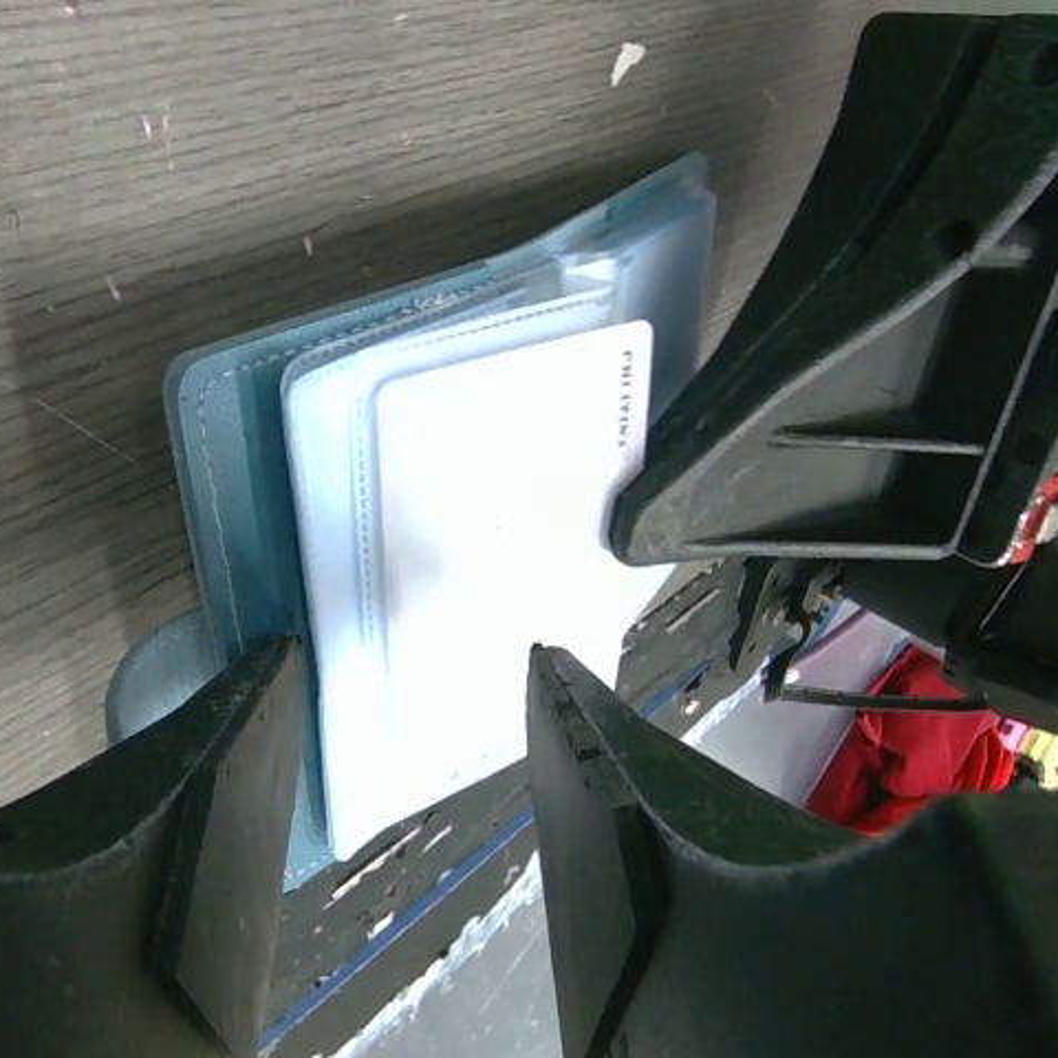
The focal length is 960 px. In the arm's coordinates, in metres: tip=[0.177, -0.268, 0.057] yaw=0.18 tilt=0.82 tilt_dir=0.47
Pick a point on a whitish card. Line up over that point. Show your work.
Whitish card: at (492, 497)
Where the gripper would land: (376, 626)
Offset right in the picture ≈ 0.024 m
Offset up in the picture ≈ 0.014 m
Picture right, in the arm's axes = (cos(yaw), sin(yaw)) = (cos(0.18), sin(0.18)) = (0.984, 0.179)
Picture up, in the arm's axes = (-sin(yaw), cos(yaw)) = (-0.179, 0.984)
Move = offset right · picture right + offset up · picture up = 0.024 · (0.984, 0.179) + 0.014 · (-0.179, 0.984) = (0.021, 0.018) m
Target = tip + move = (0.177, -0.268) + (0.021, 0.018) = (0.198, -0.250) m
Length of the move = √(0.021² + 0.018²) = 0.028 m
Lined up before moving (within 0.02 m)? 0.028 ≥ 0.02, so no
